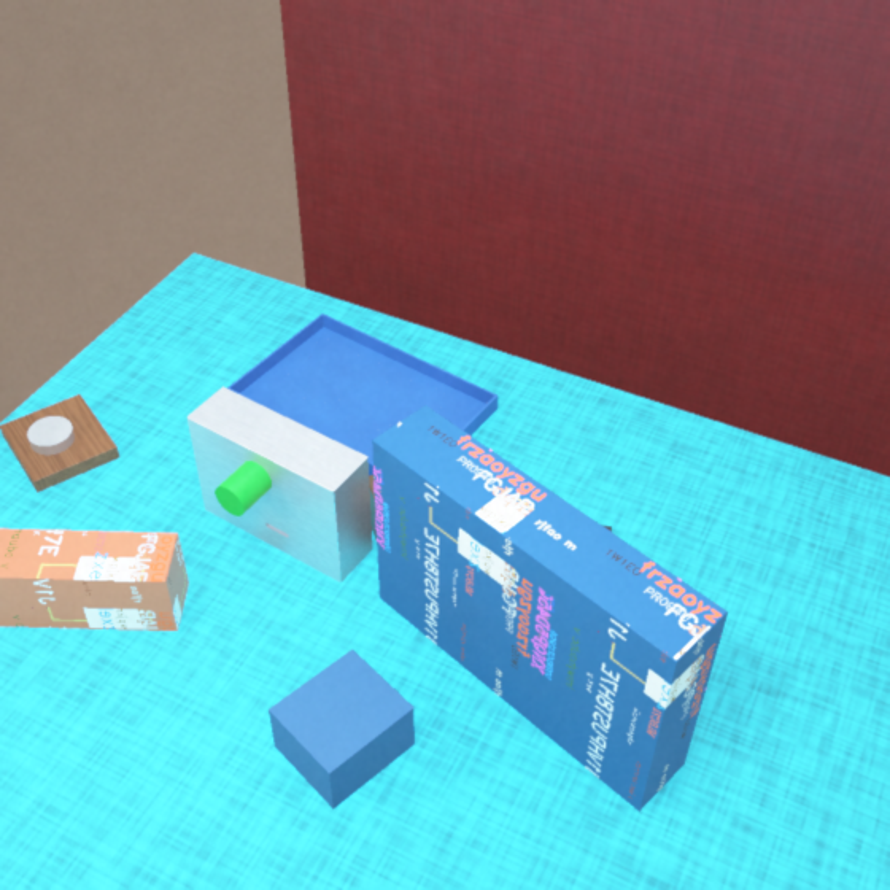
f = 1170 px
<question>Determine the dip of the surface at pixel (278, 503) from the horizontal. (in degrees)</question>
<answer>90</answer>
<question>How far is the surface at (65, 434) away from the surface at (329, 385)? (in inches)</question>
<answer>9</answer>
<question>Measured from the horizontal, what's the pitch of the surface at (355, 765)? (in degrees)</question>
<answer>89</answer>
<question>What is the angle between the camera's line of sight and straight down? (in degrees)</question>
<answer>46</answer>
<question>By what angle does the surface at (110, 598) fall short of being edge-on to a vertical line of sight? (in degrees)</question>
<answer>0</answer>
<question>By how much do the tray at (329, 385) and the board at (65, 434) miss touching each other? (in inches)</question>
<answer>4</answer>
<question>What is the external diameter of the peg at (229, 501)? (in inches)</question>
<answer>1</answer>
